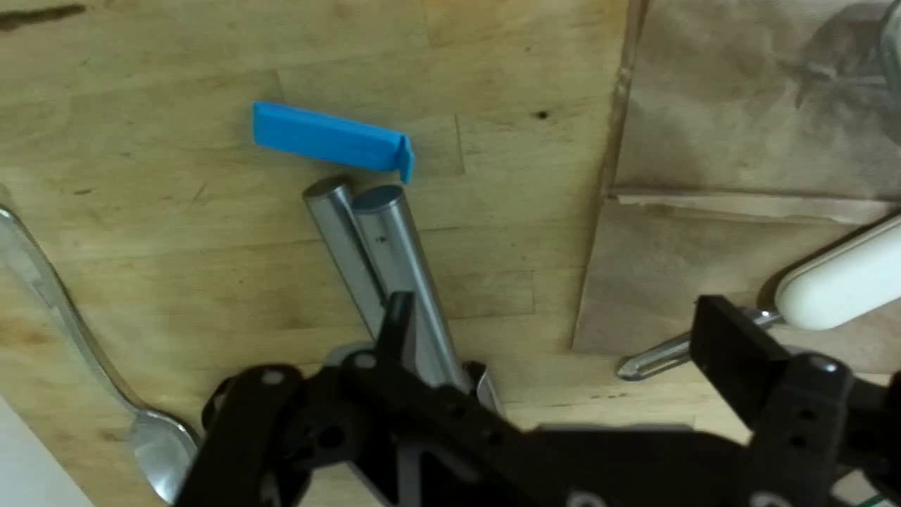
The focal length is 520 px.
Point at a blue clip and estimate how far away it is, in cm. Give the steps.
Pixel: (326, 138)
Endpoints: (251, 119), (414, 160)
Apparent size = sqrt((414 - 251)^2 + (160 - 119)^2) = 168 px
Actual size: about 6.0 cm
Depth = focal length * actual size / apparent size = 520 * 6.0 / 168 = 18.6 cm
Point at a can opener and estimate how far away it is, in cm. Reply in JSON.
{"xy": [410, 273], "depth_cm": 18.3}
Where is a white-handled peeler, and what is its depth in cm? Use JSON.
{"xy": [838, 284], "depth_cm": 19.3}
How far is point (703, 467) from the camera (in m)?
0.09
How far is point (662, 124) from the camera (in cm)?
17.9
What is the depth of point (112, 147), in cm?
20.5
